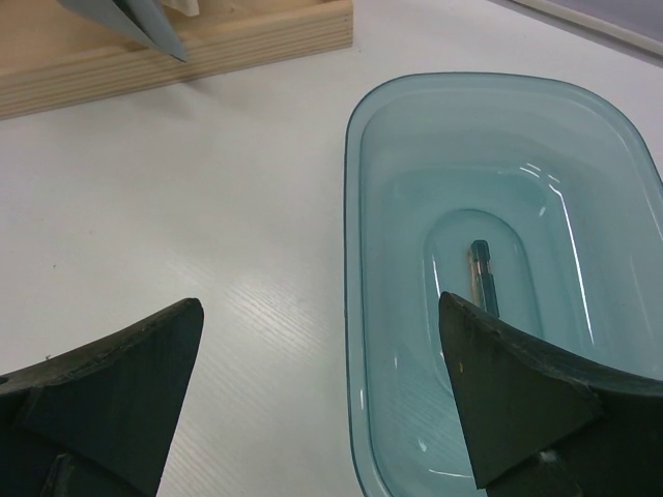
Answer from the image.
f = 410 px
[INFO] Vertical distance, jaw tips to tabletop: 21.0 centimetres
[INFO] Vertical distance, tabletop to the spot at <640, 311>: 4.1 centimetres
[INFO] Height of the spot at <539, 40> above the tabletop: 0.0 centimetres
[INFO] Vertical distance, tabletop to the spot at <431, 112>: 6.5 centimetres
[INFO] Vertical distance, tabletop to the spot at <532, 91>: 8.1 centimetres
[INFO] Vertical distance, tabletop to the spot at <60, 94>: 1.8 centimetres
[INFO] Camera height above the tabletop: 35.4 centimetres
